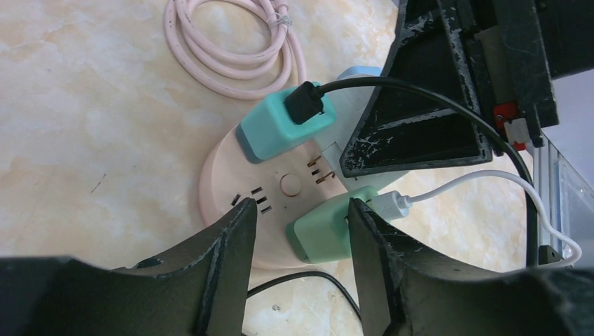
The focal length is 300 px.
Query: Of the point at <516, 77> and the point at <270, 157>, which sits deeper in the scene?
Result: The point at <270, 157>
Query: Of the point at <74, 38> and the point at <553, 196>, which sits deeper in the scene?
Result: The point at <553, 196>
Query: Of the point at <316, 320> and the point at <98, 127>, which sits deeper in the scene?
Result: The point at <316, 320>
